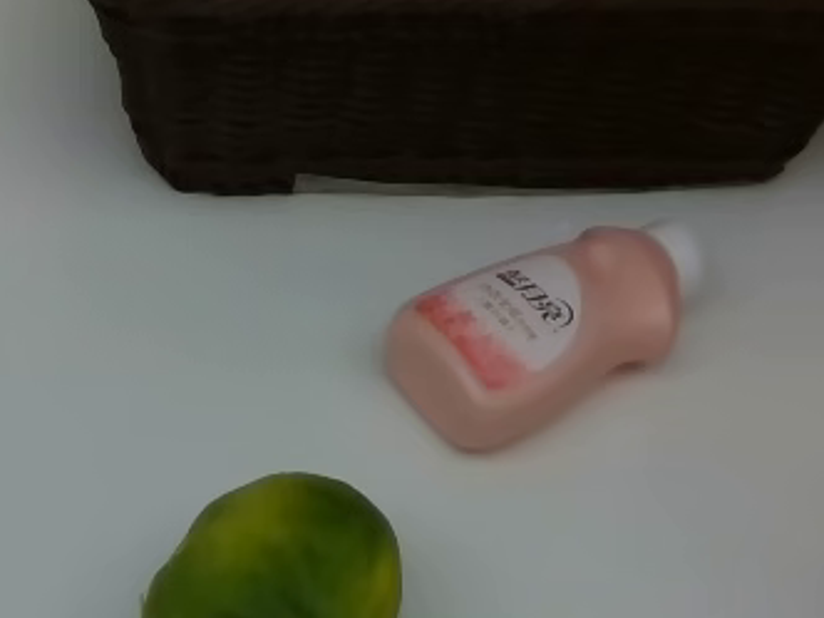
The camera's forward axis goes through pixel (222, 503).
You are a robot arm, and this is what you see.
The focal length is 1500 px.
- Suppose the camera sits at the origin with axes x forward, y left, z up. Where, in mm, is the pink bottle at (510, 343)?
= (433, -83, 46)
